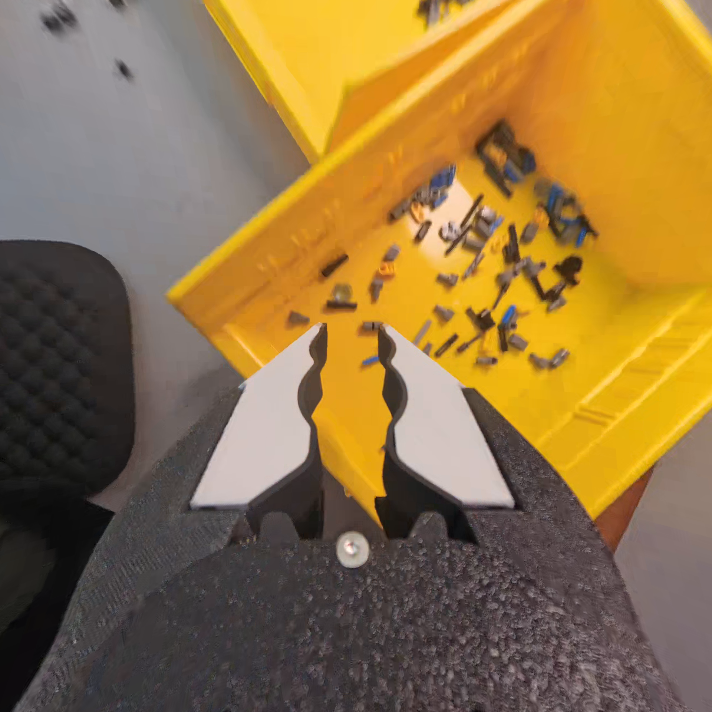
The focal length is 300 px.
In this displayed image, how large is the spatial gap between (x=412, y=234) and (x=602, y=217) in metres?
0.15

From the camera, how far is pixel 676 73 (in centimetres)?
15.9

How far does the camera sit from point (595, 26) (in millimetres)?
170

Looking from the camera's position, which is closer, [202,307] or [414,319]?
[202,307]

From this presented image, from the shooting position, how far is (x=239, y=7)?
17.9 cm

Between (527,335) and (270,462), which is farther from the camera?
(527,335)

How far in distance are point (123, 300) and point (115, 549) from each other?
22.2cm

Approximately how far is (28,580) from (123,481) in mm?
155

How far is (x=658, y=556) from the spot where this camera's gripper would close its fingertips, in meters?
0.27

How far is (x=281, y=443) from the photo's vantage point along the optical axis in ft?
0.25

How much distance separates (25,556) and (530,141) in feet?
1.77

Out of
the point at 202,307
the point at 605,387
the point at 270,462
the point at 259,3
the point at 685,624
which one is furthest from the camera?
the point at 685,624

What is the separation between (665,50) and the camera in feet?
0.51

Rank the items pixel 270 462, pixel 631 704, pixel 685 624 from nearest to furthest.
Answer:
1. pixel 631 704
2. pixel 270 462
3. pixel 685 624

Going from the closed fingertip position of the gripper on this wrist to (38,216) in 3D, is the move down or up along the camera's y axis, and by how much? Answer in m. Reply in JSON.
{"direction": "up", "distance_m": 0.088}

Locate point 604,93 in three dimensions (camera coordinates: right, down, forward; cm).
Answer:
(15.5, -16.4, 18.6)

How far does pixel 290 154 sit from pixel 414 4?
0.15 m

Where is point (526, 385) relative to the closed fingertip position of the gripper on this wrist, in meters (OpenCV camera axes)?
(0.141, 0.038, 0.094)

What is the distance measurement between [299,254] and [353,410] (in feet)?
0.40

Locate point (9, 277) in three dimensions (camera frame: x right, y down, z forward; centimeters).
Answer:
(-23.3, -5.3, 20.1)

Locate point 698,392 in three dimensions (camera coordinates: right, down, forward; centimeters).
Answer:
(17.9, 1.9, 15.6)

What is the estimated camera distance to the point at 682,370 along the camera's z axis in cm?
17.2

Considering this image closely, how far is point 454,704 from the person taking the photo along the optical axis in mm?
37

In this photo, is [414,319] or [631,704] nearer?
[631,704]

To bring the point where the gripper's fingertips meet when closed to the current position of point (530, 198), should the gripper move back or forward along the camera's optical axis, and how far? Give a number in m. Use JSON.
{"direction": "forward", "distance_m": 0.093}

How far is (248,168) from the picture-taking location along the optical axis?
0.23 meters

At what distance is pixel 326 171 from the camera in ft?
0.45
